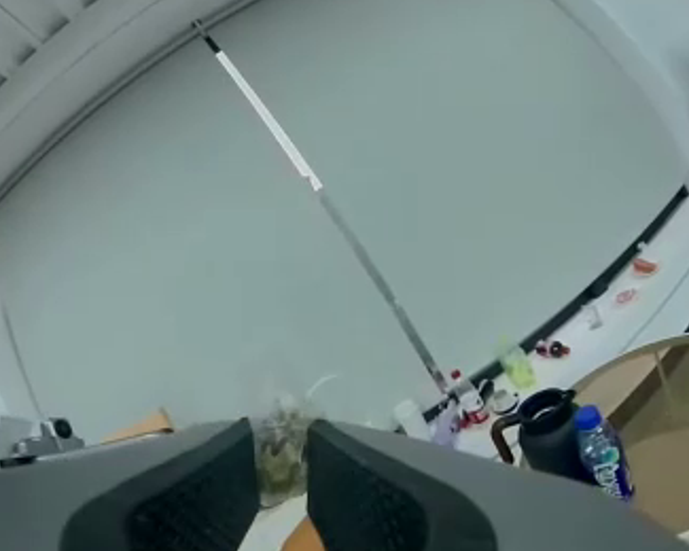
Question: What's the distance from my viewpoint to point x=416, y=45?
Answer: Around 1.29 meters

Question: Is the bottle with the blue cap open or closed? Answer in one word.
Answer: closed

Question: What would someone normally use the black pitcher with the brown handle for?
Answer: holding and pouring drinks

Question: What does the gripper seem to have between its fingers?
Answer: something see-through with greenish-brown contents

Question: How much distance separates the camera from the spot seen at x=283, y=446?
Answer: Around 0.11 meters

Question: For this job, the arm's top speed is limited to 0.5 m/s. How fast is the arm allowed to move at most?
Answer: The arm may move at up to 0.5 m/s.

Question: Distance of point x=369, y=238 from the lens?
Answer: Around 1.21 meters

